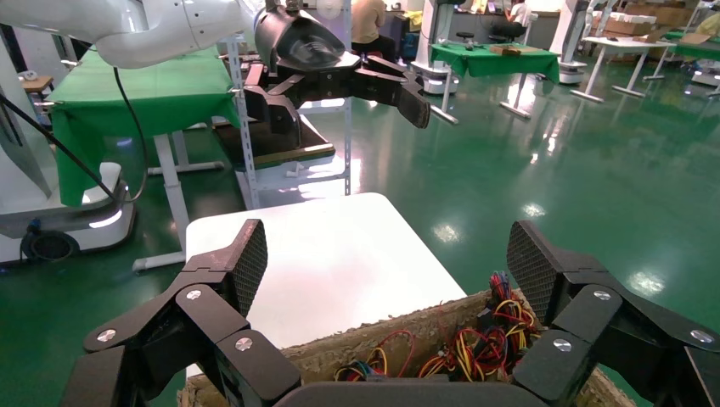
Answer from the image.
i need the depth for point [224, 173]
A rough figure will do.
Maybe 244 centimetres.
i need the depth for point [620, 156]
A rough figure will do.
Maybe 280 centimetres.
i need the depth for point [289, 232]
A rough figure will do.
Maybe 96 centimetres.
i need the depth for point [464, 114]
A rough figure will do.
Maybe 358 centimetres.
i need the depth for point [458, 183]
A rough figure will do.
Maybe 250 centimetres.
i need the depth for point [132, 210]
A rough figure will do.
Maybe 193 centimetres.
